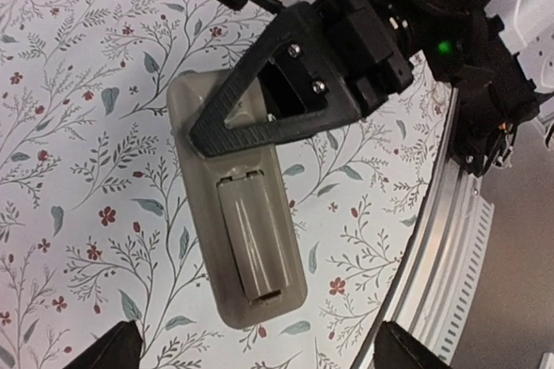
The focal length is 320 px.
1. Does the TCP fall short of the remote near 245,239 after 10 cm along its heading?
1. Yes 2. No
2
